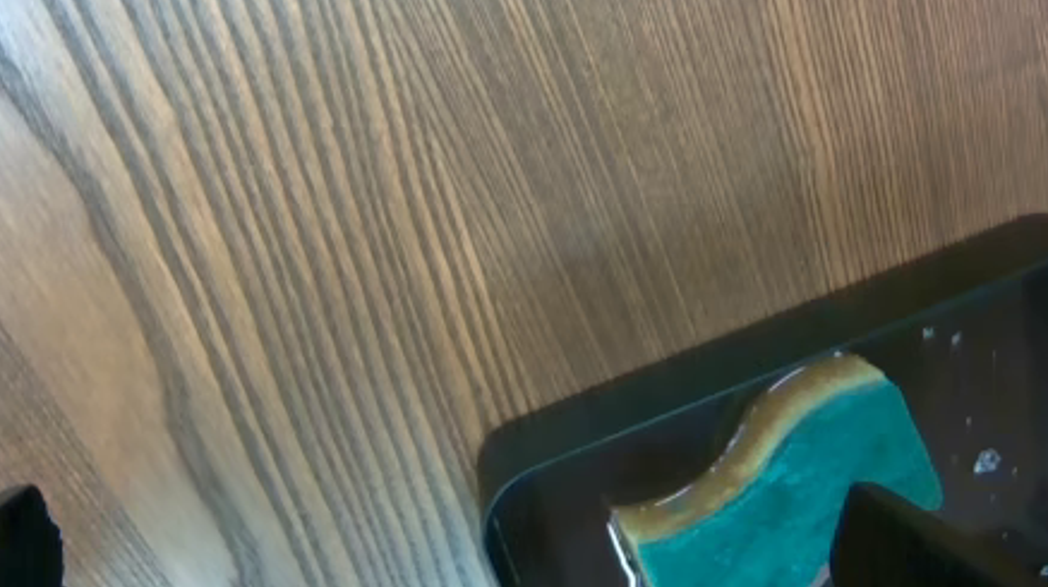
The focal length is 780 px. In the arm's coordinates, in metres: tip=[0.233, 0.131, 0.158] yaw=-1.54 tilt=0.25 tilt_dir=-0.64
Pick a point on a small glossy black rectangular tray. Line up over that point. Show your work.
Small glossy black rectangular tray: pixel (1022, 360)
Spot straight below the gripper: (361, 222)
Error right in the picture ≈ 0.267 m
Error up in the picture ≈ -0.063 m
Picture right, in the arm's axes = (cos(yaw), sin(yaw)) = (cos(-1.54), sin(-1.54)) = (0.031, -1.000)
Picture up, in the arm's axes = (-sin(yaw), cos(yaw)) = (1.000, 0.031)
Move = error right · picture right + error up · picture up = 0.267 · (0.031, -1.000) + (-0.063) · (1.000, 0.031) = (-0.055, -0.269) m
Goal = tip + move = (0.233, 0.131) + (-0.055, -0.269) = (0.178, -0.138) m
Length of the move = √((-0.055)² + (-0.269)²) = 0.275 m
Lined up before the move (within 0.02 m)? 0.275 ≥ 0.02, so no
